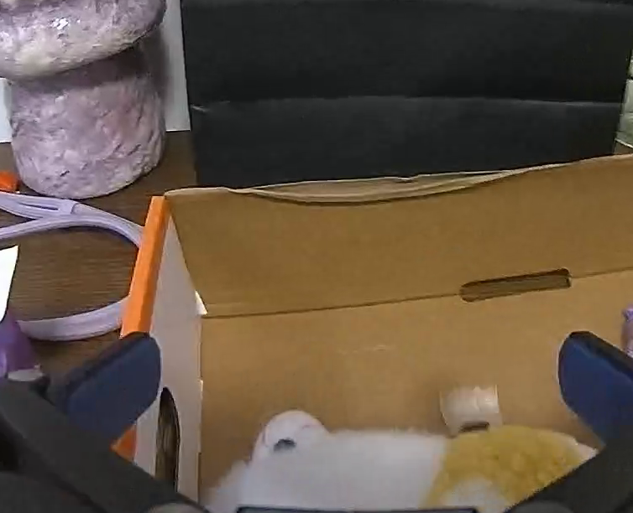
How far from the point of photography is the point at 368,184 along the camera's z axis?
263 millimetres

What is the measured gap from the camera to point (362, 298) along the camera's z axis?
29.9cm

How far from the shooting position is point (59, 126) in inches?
13.94

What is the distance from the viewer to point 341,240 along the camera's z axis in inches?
10.86

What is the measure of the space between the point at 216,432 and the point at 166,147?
0.243 m

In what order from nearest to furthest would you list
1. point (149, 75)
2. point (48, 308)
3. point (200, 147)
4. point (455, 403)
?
point (455, 403)
point (48, 308)
point (200, 147)
point (149, 75)

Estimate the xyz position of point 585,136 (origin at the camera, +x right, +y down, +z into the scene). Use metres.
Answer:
(0.160, -0.070, 0.345)

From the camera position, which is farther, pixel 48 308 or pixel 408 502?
pixel 48 308

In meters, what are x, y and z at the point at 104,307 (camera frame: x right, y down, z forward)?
(-0.105, 0.027, 0.298)

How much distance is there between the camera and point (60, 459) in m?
0.074

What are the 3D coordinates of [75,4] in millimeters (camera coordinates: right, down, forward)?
(-133, -132, 302)

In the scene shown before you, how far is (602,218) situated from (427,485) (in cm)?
18.0

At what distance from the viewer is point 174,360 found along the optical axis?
23.1cm

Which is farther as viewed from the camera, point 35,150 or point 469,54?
point 35,150

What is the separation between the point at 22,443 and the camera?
79 mm

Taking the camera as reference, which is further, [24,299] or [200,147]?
[200,147]

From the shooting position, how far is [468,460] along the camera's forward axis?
0.553ft

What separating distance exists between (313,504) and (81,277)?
8.31 inches

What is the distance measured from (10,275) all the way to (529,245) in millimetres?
227

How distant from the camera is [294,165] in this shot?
361 millimetres

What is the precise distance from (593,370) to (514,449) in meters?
0.056

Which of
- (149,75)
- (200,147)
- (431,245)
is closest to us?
(431,245)

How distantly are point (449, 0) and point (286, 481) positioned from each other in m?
0.252
